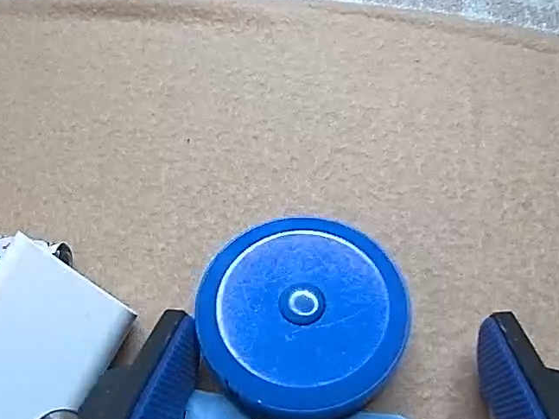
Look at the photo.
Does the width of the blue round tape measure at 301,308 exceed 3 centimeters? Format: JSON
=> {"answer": true}
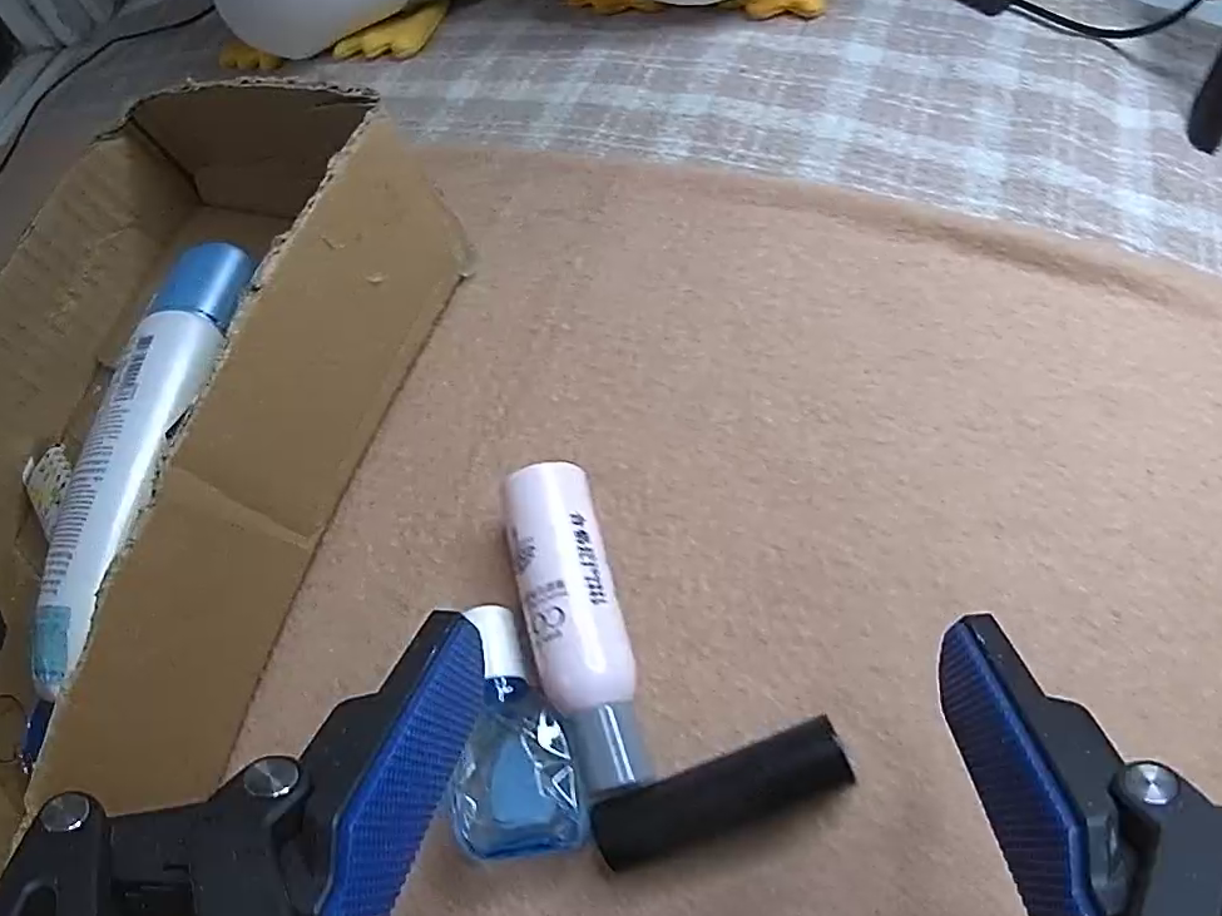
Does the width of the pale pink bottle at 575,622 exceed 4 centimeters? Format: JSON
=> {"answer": false}
